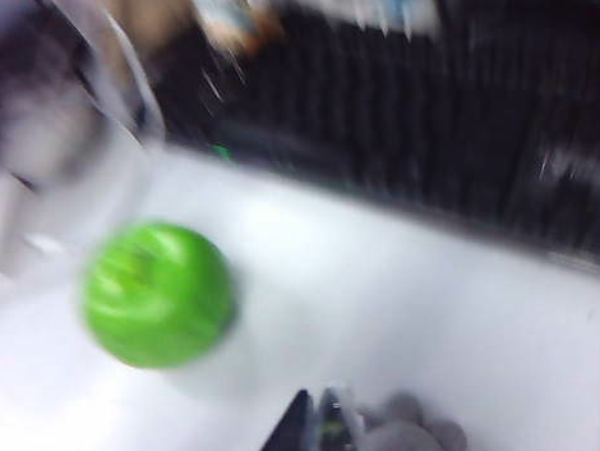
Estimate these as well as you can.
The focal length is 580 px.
> Give your best guess for how wide the apple at (157,294) is. Give it in cm. Round it. Digits only.
8
> Distance, the apple at (157,294) to the octopus at (409,450)? Give it in cm. Round it. Digits only.
15
